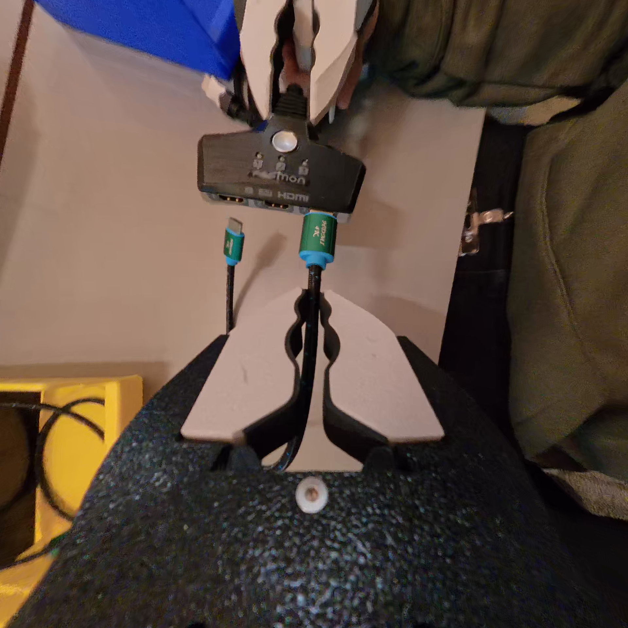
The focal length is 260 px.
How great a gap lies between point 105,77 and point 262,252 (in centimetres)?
31.1

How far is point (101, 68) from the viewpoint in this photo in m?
0.332

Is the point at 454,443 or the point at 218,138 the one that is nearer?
the point at 454,443

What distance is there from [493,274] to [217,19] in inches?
14.28

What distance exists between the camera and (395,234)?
267 mm

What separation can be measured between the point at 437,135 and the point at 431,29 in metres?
0.078

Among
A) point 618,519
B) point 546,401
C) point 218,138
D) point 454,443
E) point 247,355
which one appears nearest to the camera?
point 454,443

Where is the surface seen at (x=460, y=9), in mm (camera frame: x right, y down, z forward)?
(116, -240, 208)

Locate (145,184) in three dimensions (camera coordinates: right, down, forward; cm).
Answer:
(-20.2, -15.5, 31.5)

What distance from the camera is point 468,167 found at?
0.258m

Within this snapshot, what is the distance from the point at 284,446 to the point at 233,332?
0.715ft

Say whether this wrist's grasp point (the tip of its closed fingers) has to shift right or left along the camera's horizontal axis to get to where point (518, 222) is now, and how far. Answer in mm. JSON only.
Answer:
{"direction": "right", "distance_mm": 189}

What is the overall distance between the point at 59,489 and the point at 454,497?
0.442 m

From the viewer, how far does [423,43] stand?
223 mm

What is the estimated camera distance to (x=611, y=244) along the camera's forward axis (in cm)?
16.9

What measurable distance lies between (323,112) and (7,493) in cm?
47.4

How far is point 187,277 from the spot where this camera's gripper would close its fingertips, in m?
0.216

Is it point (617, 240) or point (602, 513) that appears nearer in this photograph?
point (617, 240)

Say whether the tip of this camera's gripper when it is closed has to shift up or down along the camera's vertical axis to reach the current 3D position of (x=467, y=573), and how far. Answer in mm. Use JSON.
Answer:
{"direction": "down", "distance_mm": 50}

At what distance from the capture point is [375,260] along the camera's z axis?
0.269 meters

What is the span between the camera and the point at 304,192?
149mm

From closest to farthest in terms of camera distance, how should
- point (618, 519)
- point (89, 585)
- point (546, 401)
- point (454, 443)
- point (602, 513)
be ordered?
point (89, 585), point (454, 443), point (546, 401), point (618, 519), point (602, 513)

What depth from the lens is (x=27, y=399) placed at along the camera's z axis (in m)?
0.313

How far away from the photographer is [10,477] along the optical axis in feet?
0.931

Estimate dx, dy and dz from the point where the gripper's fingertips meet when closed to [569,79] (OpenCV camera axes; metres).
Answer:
(0.222, -0.192, 0.085)

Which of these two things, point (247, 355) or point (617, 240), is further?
point (617, 240)

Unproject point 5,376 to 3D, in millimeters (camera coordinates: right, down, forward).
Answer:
(-387, 79, 331)
